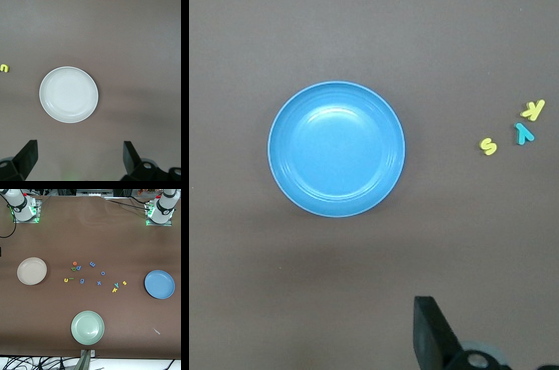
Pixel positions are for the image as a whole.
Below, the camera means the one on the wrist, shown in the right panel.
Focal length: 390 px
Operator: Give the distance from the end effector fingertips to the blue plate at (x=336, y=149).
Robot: ~41.2 cm
